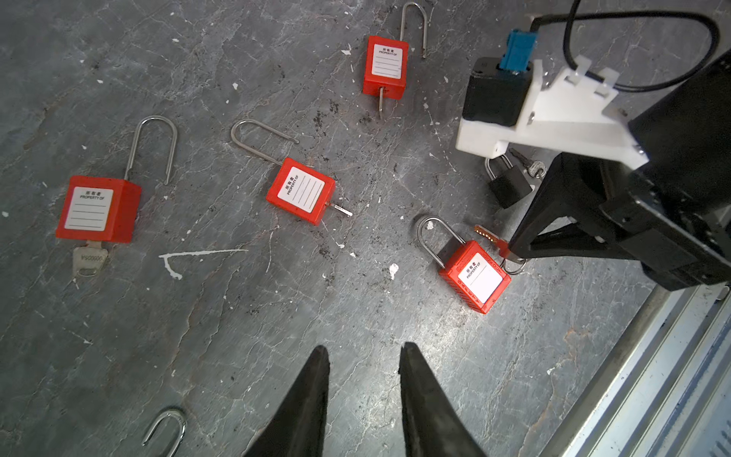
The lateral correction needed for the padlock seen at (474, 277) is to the right.
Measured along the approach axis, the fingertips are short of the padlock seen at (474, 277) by 10.8 cm.
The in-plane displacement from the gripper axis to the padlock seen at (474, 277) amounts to 9.4 cm right and 5.1 cm down.
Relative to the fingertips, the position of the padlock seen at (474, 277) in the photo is higher.
